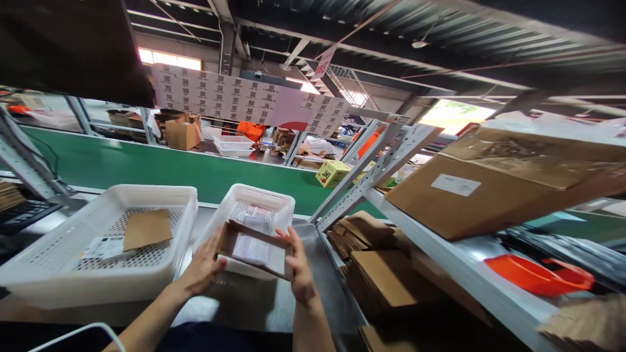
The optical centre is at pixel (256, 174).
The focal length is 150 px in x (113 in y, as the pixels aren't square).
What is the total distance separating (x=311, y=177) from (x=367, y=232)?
890 mm

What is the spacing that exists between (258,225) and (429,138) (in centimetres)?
74.3

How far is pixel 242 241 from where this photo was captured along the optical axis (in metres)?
0.65

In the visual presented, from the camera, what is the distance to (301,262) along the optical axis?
0.28 m

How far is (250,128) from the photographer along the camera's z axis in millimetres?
2033

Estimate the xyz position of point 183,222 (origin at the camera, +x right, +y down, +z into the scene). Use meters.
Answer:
(-0.235, 0.204, 0.495)

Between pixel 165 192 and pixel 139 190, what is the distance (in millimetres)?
101

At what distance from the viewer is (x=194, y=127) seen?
163.1 centimetres

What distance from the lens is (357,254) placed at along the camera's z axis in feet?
1.99

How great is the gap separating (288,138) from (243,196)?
182.2cm

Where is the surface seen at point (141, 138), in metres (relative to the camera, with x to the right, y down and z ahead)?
(-1.313, -0.543, 1.760)

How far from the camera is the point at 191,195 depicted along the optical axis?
0.64 meters

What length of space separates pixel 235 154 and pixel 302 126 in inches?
49.11

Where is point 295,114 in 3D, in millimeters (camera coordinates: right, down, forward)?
(130, -264, 515)

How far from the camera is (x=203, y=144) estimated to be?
8.318ft

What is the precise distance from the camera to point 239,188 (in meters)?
0.77

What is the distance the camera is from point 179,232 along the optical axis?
451 millimetres
